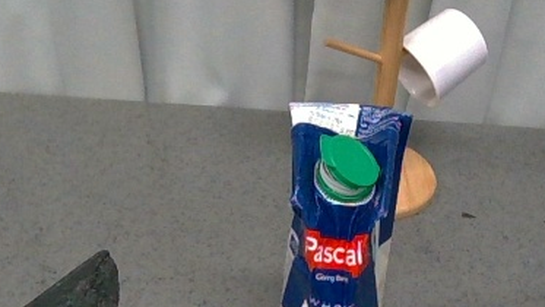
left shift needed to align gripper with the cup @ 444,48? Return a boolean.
False
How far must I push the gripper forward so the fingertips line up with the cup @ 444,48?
16.4 inches
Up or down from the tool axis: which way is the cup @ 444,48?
Down
